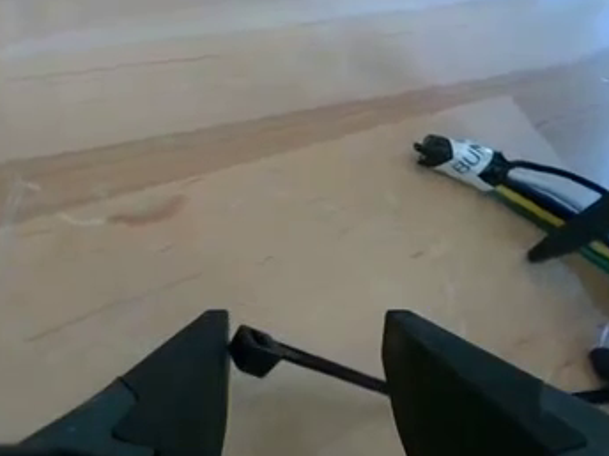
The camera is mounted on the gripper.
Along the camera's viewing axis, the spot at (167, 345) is 83 millimeters out.
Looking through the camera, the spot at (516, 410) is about 67 millimeters away.
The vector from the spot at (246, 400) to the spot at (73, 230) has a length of 51 millimeters.
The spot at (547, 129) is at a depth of 224 millimeters.
